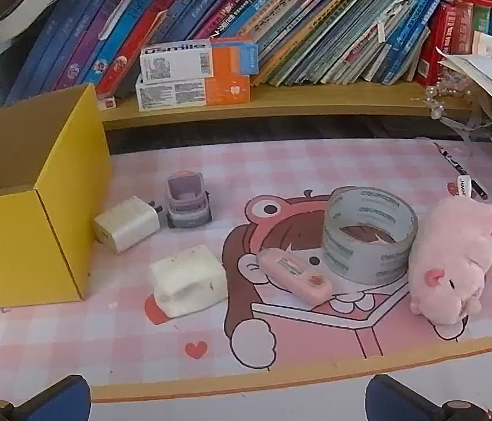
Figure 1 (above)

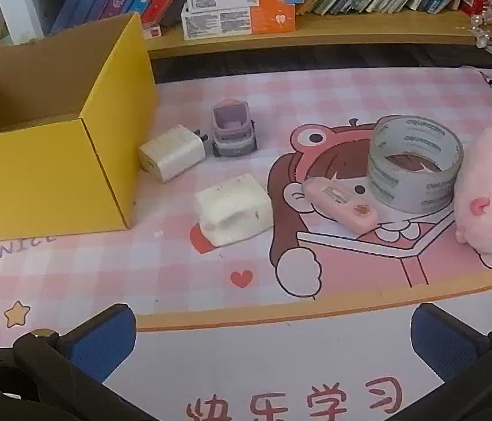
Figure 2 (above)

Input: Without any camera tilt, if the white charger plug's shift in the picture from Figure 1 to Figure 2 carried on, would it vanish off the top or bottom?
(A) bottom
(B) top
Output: B
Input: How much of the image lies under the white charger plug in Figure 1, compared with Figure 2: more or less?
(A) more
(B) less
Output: B
